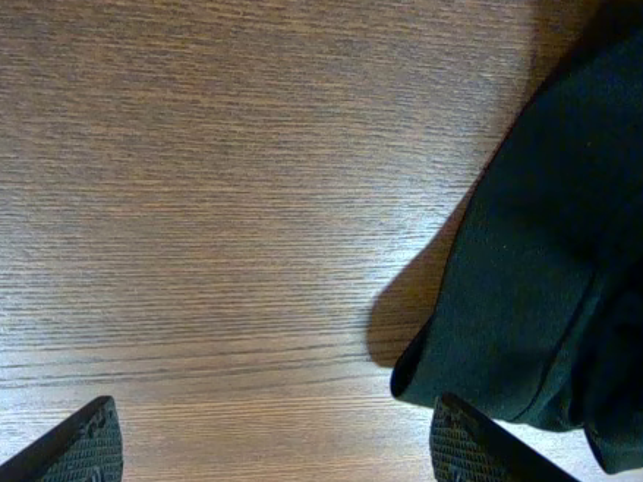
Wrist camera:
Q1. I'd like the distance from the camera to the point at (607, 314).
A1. 8.6 inches

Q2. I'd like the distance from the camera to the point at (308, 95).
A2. 5.9 inches

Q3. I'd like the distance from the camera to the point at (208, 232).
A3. 6.5 inches

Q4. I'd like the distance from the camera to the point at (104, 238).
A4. 6.2 inches

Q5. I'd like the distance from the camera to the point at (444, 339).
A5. 8.1 inches

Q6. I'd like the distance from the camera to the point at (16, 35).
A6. 4.9 inches

